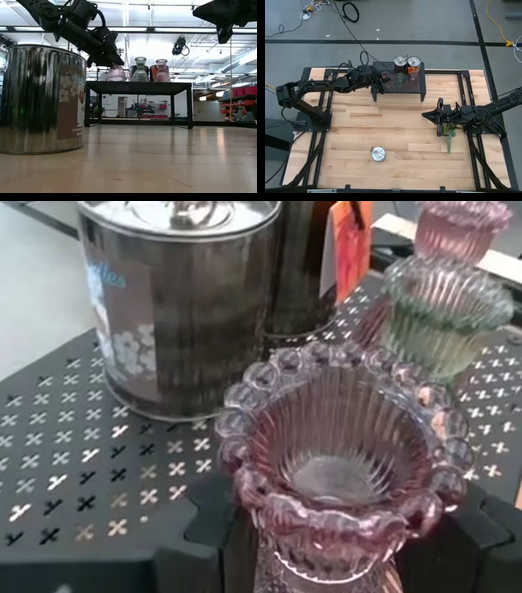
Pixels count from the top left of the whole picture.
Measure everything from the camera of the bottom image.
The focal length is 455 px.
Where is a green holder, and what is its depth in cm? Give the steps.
Location: (445, 316)
Edge pixels: (385, 275), (481, 342)
Apparent span = √((481 - 385)² + (342 - 275)²) = 117 px
Real span ≈ 3.5 cm
Depth = focal length × real span / apparent span = 455 × 3.5 / 117 = 13.6 cm
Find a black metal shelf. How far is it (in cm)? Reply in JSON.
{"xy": [42, 478], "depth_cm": 17.0}
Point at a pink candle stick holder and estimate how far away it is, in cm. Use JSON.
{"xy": [337, 463], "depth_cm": 9.6}
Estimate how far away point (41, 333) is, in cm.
168.3
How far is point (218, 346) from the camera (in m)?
0.179
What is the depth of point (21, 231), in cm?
216.8
